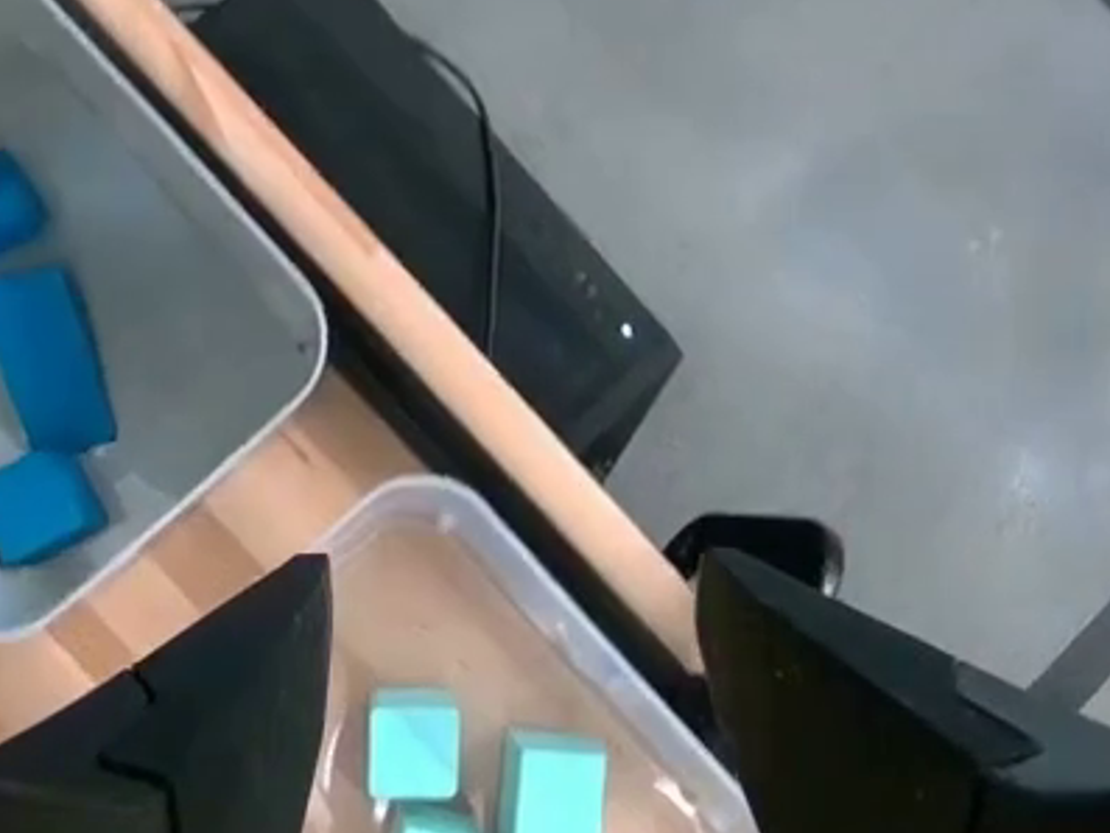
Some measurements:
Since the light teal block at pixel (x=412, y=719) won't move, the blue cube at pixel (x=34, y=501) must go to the right in the image to meet it.
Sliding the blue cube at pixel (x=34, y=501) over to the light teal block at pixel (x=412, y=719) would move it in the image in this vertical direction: down.
